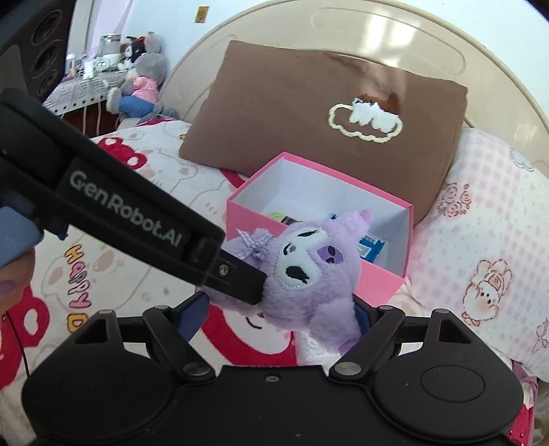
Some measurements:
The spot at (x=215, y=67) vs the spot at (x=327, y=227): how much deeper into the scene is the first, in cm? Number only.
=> 59.8
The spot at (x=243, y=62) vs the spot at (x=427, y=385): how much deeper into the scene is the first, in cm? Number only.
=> 51.1
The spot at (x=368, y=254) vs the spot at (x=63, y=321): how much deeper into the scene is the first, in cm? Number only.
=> 18.2
